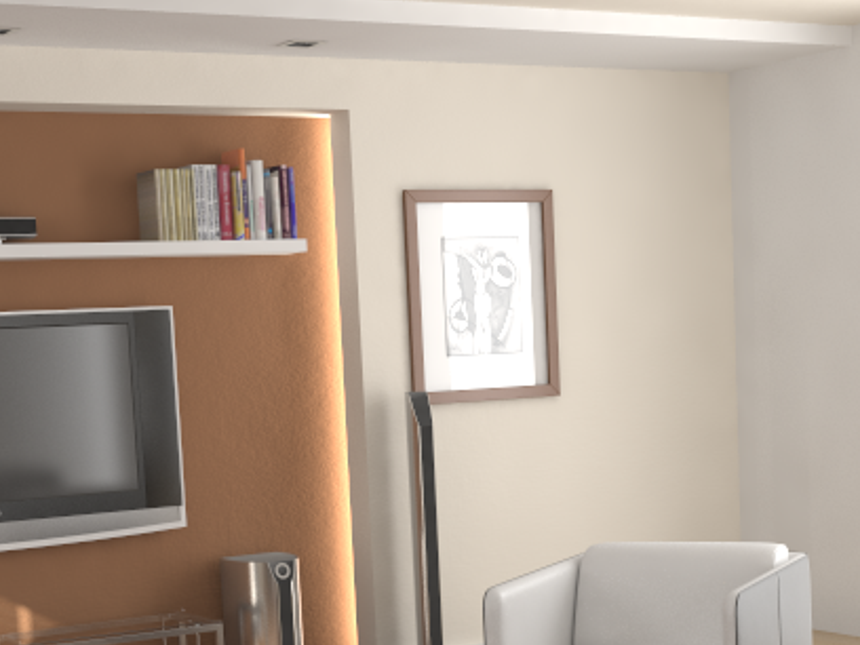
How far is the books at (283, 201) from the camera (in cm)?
758.0
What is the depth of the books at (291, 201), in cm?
759.8
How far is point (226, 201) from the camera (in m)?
7.423
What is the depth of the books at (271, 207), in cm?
755.1
